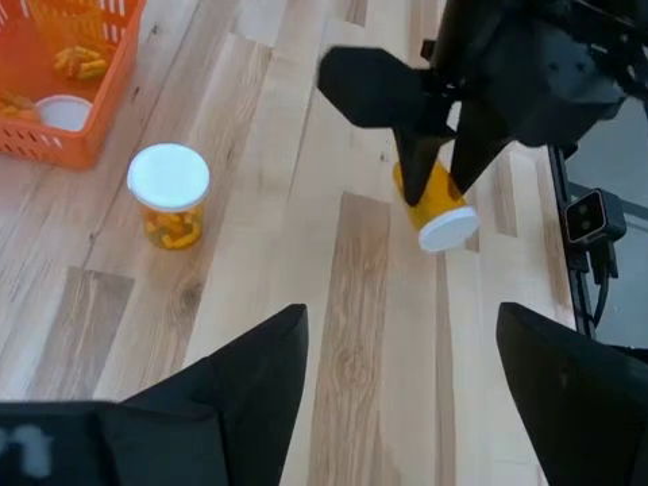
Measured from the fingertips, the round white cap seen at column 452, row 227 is 21.4 centimeters away.
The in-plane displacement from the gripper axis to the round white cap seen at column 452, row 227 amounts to 5.0 centimeters right and 3.9 centimeters down.
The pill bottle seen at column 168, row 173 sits 25.8 centimeters from the camera.
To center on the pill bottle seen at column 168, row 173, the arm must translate left.
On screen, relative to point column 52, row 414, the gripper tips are higher.
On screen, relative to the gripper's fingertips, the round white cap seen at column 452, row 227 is higher.
